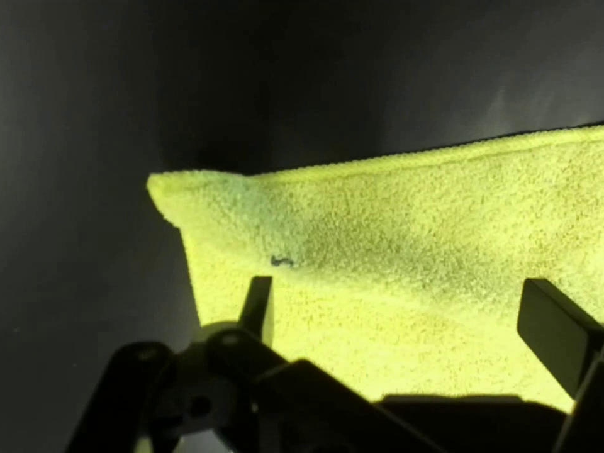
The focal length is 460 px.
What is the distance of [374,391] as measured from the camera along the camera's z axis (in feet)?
0.76

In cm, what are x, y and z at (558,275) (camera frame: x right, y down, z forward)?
(11.9, 2.3, 21.1)

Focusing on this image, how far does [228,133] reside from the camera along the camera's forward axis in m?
0.17

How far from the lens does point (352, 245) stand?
19.4 centimetres

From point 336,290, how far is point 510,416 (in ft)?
0.38

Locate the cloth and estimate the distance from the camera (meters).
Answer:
[421, 220], 0.199 meters

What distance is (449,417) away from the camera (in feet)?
0.29

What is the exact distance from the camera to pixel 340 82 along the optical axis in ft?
0.56

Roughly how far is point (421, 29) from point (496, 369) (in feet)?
0.55

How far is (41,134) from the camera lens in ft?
0.55

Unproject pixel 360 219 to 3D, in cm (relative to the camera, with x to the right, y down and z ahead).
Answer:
(2.4, -0.3, 19.3)

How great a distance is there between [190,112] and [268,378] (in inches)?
4.34

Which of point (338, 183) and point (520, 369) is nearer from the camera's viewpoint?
point (338, 183)

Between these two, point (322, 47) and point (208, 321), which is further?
point (208, 321)

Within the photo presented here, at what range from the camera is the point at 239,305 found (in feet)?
0.67

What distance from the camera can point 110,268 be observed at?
0.19 metres

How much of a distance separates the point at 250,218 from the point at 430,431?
0.354 feet

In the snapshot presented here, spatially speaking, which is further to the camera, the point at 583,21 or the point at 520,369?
the point at 520,369
